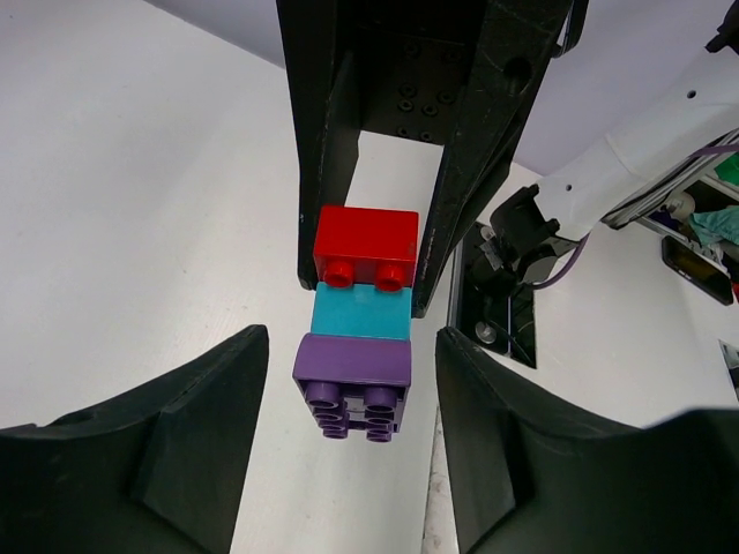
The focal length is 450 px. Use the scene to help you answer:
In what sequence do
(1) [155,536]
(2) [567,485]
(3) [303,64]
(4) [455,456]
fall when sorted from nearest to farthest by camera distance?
(2) [567,485], (1) [155,536], (4) [455,456], (3) [303,64]

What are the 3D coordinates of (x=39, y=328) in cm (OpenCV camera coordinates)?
(-26.6, 3.6, 36.4)

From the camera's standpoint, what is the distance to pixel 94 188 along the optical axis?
448mm

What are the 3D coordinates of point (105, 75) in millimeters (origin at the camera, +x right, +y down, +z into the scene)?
(-308, -248, 530)

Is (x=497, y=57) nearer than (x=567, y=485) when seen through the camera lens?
No

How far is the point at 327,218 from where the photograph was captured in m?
0.14

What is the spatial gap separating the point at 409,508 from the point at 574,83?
2.040ft

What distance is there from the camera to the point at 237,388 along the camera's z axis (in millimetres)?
116

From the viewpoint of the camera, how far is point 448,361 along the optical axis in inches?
4.85

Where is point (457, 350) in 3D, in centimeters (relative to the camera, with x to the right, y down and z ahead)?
(2.4, 1.7, 11.9)

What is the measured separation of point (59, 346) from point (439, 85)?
362 mm

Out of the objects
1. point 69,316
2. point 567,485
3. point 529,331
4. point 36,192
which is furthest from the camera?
point 529,331

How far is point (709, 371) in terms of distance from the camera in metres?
0.69

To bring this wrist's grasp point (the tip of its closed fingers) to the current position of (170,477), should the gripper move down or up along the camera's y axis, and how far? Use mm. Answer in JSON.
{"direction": "down", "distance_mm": 17}

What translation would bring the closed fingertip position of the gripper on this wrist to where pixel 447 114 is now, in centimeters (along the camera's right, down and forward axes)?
(3.8, -8.3, 2.6)

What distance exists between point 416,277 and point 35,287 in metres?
0.38

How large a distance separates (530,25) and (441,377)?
0.326ft

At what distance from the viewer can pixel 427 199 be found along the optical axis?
641mm

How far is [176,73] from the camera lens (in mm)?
577

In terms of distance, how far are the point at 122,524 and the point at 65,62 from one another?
2.031 ft

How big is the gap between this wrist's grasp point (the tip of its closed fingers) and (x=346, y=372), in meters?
0.03

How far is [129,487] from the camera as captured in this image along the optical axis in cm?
6.5

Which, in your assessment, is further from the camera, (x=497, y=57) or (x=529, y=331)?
(x=529, y=331)

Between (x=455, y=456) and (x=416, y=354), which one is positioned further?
(x=416, y=354)

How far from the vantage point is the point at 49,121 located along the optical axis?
46.8 cm

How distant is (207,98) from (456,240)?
0.53 metres

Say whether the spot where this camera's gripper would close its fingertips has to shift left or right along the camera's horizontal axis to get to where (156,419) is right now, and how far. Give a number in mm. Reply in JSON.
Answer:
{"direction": "left", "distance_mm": 29}
